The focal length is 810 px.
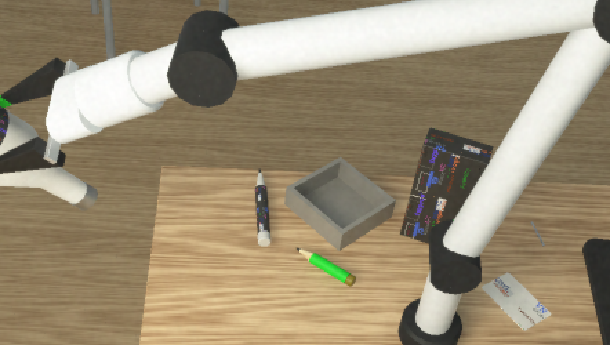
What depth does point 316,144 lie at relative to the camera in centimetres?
262.2

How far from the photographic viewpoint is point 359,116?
274.8 cm

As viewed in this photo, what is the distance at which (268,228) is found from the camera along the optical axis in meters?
1.126

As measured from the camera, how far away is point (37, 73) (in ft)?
2.740

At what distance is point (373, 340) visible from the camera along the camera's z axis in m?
1.023
